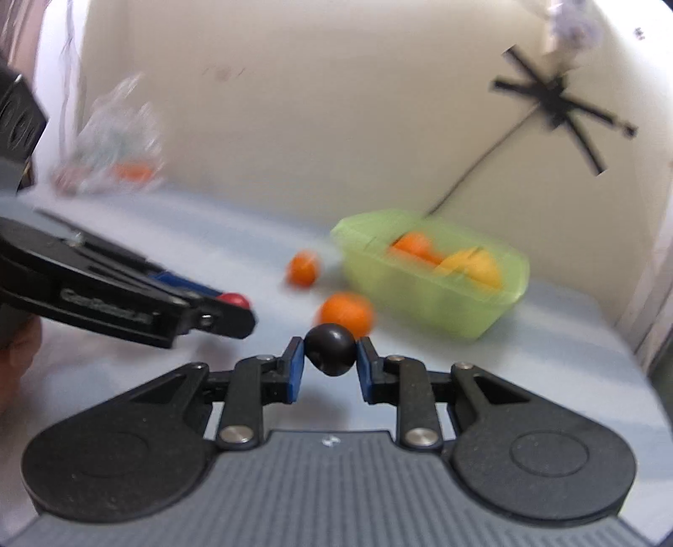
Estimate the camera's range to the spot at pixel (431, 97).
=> 35.1 centimeters.
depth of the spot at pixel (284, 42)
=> 38.1 centimeters.
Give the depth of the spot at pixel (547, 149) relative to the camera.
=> 31.7 centimeters.
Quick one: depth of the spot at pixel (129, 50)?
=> 47.0 centimeters.
